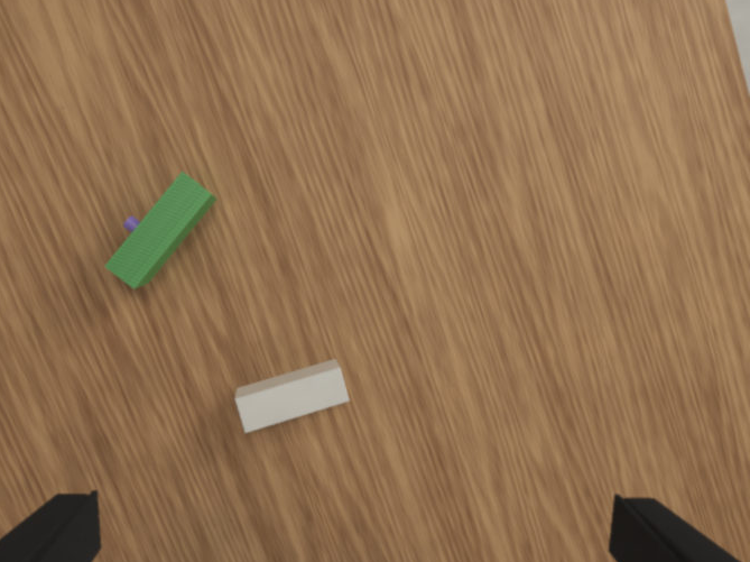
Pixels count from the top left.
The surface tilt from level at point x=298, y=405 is 0°.
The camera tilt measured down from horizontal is 78°.
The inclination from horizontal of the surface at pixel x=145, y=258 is 0°.
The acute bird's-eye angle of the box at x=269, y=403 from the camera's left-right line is 15°.
